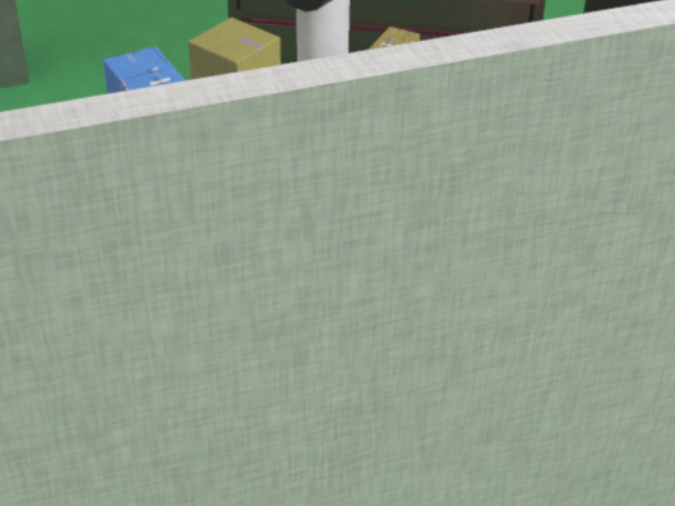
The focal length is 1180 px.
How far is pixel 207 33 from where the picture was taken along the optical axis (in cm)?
128.3

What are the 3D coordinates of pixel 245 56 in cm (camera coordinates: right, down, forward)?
(-9.8, -20.9, 124.6)

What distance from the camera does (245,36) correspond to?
128.0 cm

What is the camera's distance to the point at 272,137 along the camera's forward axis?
477 millimetres

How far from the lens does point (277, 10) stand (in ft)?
7.05

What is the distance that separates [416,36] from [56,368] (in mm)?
872

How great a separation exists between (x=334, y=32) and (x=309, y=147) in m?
0.98

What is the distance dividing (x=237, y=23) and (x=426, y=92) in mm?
846

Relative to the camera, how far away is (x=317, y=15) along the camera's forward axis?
1.42m

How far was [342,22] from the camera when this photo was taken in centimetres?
144.0

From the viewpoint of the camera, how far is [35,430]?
0.53m

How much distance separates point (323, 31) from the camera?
143.5cm

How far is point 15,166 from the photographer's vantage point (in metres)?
0.45

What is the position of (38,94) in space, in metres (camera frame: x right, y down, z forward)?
(-0.718, -0.380, 2.807)

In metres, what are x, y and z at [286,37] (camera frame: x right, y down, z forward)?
(-0.095, -0.402, 2.182)
